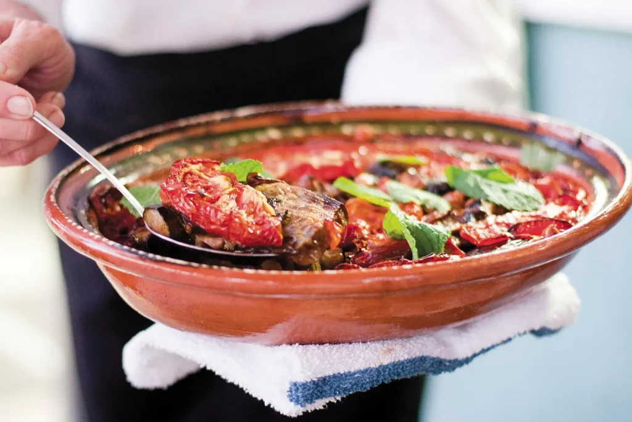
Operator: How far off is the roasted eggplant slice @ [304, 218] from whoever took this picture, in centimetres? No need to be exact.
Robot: Looks like 43 cm.
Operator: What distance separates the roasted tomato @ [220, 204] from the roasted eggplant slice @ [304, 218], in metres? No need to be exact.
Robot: Around 0.04 m.
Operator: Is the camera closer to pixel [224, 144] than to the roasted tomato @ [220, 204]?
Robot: no
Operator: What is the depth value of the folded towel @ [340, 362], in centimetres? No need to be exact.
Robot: That's 43 cm.
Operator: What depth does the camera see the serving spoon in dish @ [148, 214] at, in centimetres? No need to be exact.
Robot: That's 45 cm.
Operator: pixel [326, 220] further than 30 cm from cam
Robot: yes
